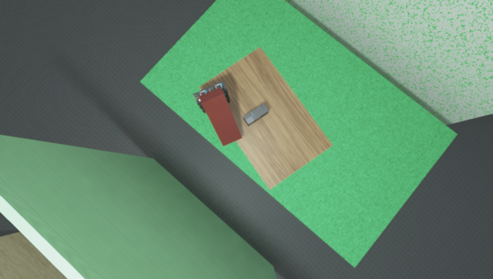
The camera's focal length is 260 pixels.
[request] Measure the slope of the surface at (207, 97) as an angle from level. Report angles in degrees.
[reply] about 38°
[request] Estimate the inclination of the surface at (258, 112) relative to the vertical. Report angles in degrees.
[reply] about 89°
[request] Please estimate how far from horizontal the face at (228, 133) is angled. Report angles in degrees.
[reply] about 51°
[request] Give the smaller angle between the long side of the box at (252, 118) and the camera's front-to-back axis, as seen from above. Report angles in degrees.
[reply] about 60°
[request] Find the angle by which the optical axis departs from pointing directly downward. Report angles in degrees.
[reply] about 7°
